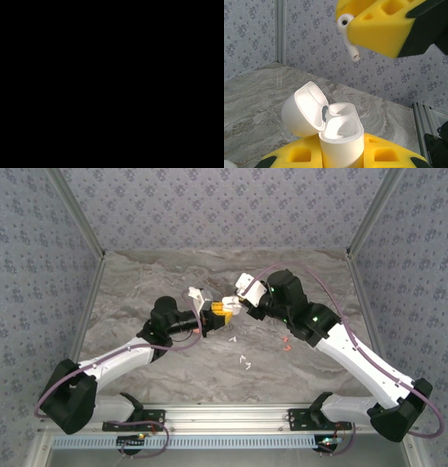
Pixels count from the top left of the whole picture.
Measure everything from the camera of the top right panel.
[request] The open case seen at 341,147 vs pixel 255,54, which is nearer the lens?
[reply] The open case seen at 341,147
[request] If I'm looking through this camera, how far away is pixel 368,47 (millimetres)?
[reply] 102 mm
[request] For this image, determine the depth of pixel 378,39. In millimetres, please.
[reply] 93 mm
